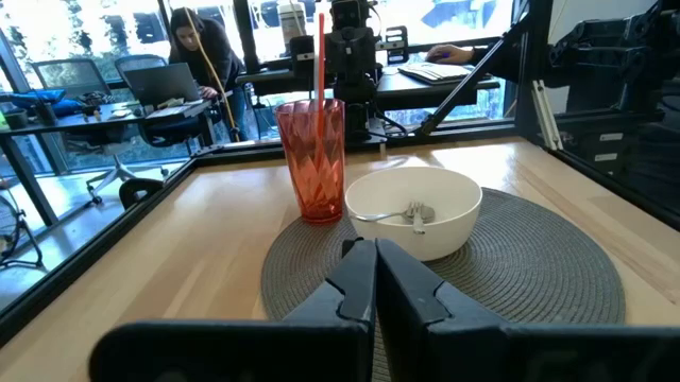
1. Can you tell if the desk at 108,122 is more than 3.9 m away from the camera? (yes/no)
No.
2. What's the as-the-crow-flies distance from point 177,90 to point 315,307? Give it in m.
2.15 m.
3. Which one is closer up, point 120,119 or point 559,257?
Point 559,257.
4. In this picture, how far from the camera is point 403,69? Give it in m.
1.21 m.
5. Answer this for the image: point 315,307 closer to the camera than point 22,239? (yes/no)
Yes.
